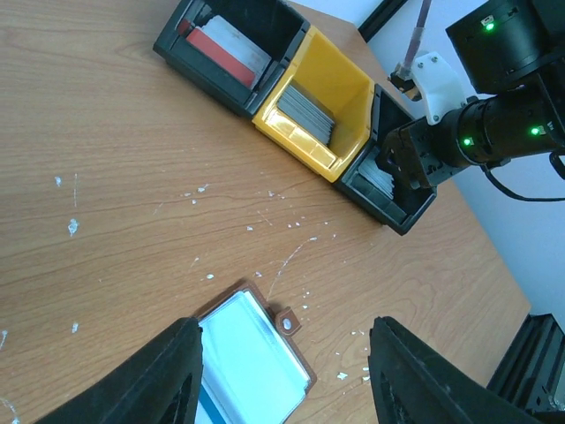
estimated depth of point (372,180) ... 18 in
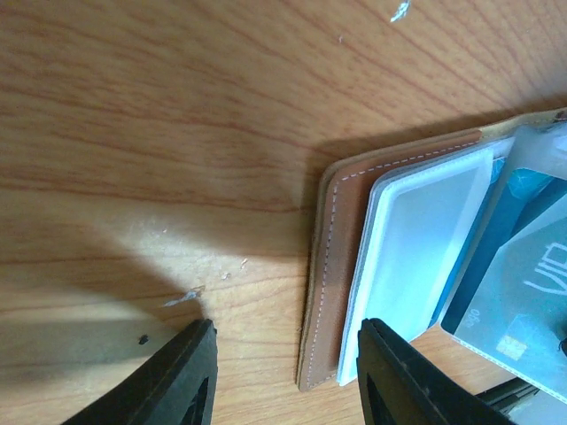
estimated depth of point (256,112) ... 3 in
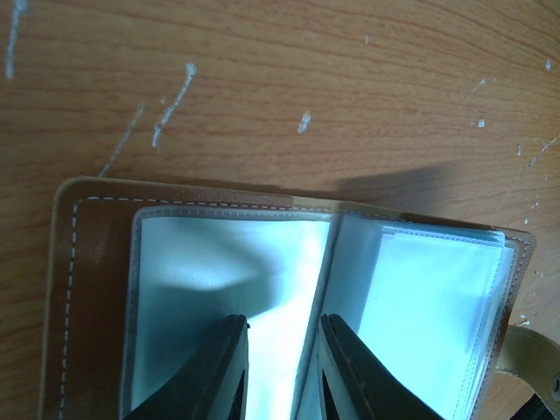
estimated depth of point (342,209) ... 4 in
